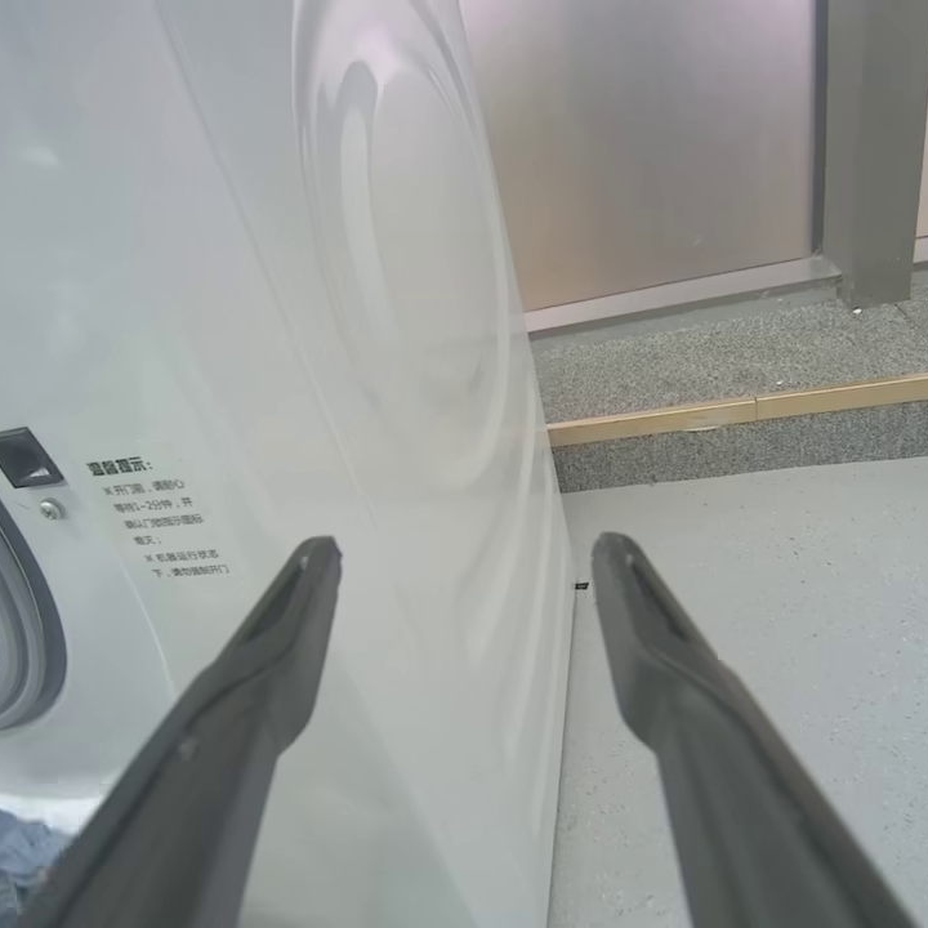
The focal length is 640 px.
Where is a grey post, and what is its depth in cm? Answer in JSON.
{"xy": [862, 184], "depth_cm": 88.2}
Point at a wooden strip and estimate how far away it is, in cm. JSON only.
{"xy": [685, 420], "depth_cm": 85.8}
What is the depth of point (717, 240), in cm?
105.6
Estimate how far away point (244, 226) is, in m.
0.19
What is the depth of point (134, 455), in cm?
19.1
